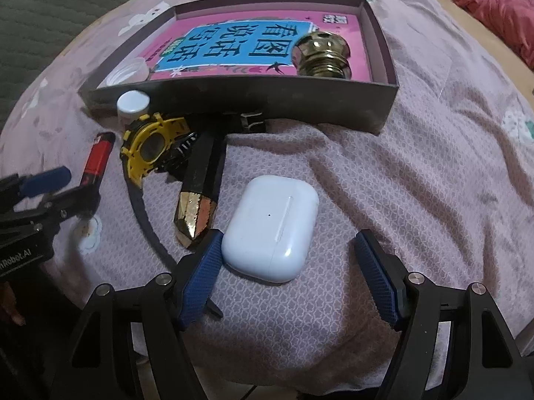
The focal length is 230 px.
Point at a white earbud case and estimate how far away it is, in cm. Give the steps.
Pixel: (272, 228)
Opposite edges: (232, 216), (311, 240)
Apparent size = sqrt((311 - 232)^2 + (240 - 216)^2) = 83 px
Physical size ≈ 4.1 cm
Depth = focal length * physical size / apparent size = 230 * 4.1 / 83 = 11.4 cm
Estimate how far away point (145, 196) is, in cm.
13.3
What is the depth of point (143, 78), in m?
0.18
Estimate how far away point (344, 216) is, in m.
0.12
